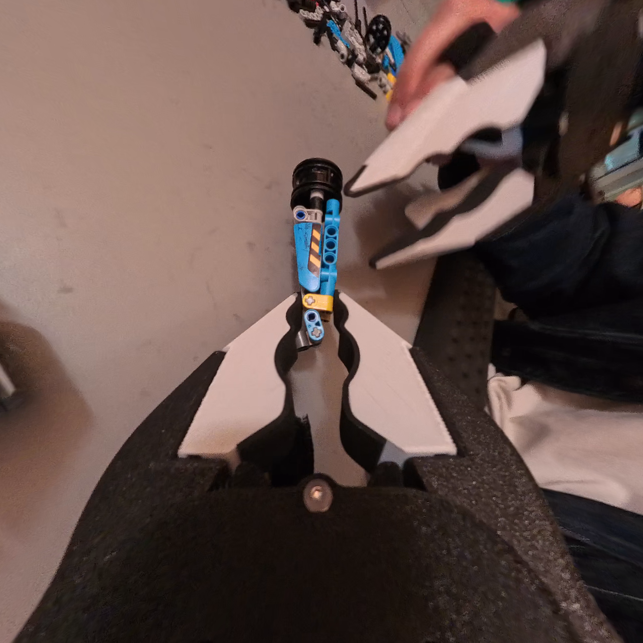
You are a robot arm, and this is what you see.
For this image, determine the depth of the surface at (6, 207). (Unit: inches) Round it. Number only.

4

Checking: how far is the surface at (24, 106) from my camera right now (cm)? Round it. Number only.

12

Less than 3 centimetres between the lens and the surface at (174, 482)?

No

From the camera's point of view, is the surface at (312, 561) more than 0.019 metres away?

Yes

